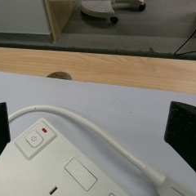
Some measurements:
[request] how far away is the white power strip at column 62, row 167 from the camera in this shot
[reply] 0.160 m
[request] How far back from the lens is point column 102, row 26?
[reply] 1.633 m
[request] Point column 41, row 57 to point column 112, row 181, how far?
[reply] 0.276 m
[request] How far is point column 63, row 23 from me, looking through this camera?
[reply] 1.583 m
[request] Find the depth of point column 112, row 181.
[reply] 0.154 m
